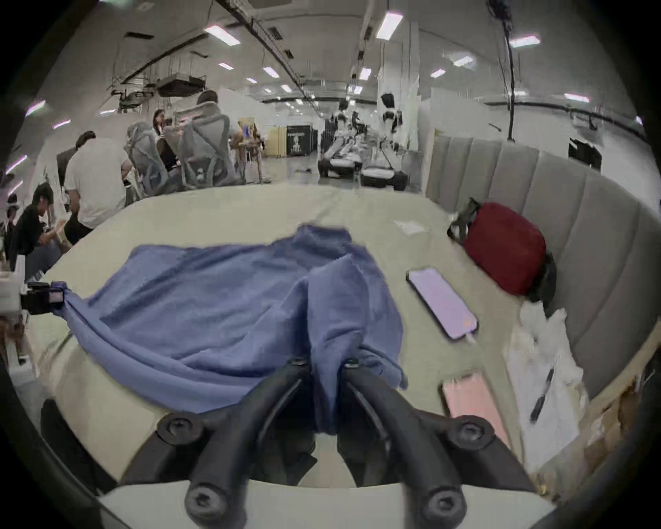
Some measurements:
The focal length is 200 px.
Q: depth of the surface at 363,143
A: Depth: 126.2 in.
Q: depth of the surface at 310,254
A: Depth: 15.1 in.
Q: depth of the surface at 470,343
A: Depth: 9.5 in.
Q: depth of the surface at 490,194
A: Depth: 18.3 in.
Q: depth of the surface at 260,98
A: Depth: 191.9 in.
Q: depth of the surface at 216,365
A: Depth: 7.3 in.
